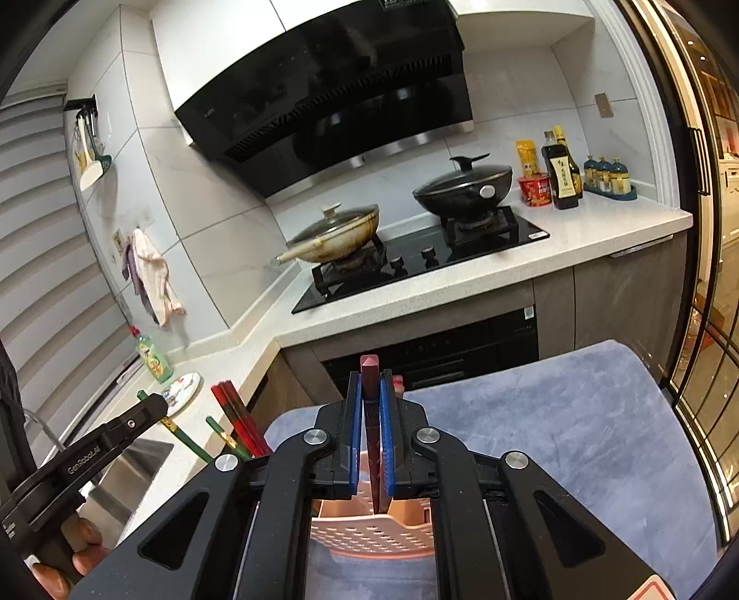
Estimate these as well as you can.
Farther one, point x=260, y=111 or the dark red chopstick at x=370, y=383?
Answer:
Point x=260, y=111
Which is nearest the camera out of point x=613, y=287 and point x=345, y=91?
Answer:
Point x=613, y=287
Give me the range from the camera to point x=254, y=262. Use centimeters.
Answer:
97.4 centimeters
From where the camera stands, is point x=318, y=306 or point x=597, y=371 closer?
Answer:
Point x=597, y=371
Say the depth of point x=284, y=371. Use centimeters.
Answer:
76.3 centimeters
